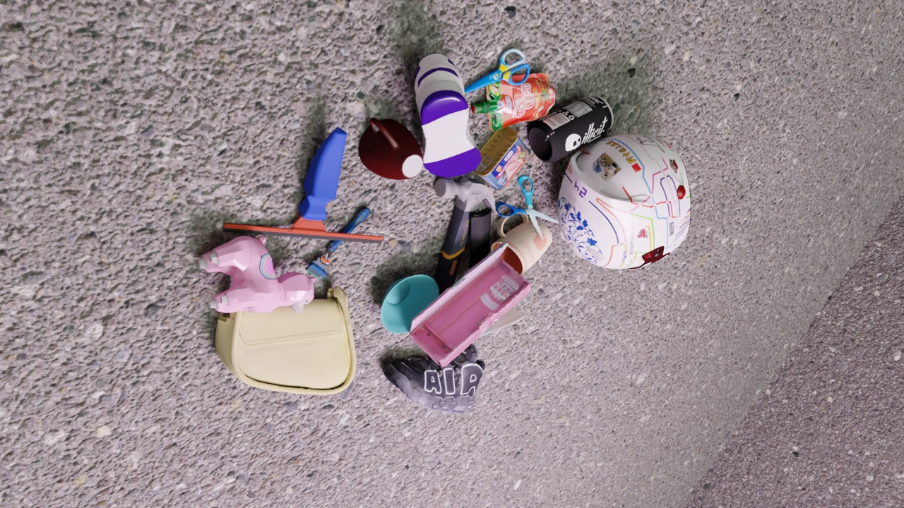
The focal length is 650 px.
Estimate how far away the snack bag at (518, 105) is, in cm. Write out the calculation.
Edge pixels: (472, 111), (554, 89)
Physical span ≈ 14.6 cm
Span in the image = √((554 - 472)² + (111 - 89)²) = 85 px
Depth = focal length · physical span / span in the image = 650 · 14.6 / 85 = 111.6 cm
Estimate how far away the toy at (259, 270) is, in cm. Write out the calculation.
Edge pixels: (213, 297), (313, 297)
Physical span ≈ 14.6 cm
Span in the image = 313 - 213 = 100 px
Depth = focal length · physical span / span in the image = 650 · 14.6 / 100 = 94.9 cm
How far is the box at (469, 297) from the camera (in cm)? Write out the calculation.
Edge pixels: (421, 349), (513, 268)
Physical span ≈ 22.0 cm
Span in the image = √((513 - 421)² + (349 - 268)²) = 123 px
Depth = focal length · physical span / span in the image = 650 · 22.0 / 123 = 116.3 cm
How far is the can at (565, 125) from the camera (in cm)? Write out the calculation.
Edge pixels: (531, 147), (611, 108)
Physical span ≈ 16.2 cm
Span in the image = √((611 - 531)² + (147 - 108)²) = 89 px
Depth = focal length · physical span / span in the image = 650 · 16.2 / 89 = 118.3 cm
